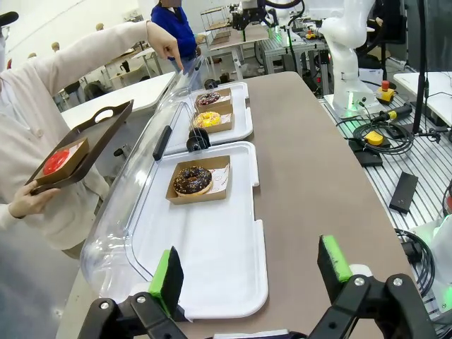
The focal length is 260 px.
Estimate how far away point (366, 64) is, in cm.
206.5
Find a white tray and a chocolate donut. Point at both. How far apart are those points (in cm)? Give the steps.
White tray: pixel (215, 236), depth: about 48.4 cm
Chocolate donut: pixel (193, 180), depth: about 58.9 cm
Difference across the image: about 11.8 cm
Depth difference = 58.9 - 48.4 = 10.5 cm
Straight-line distance = sqrt(difference across the image^2 + depth difference^2) = sqrt(11.8^2 + 10.5^2) = 15.8 cm
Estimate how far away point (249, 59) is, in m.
4.33
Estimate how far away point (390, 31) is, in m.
2.18
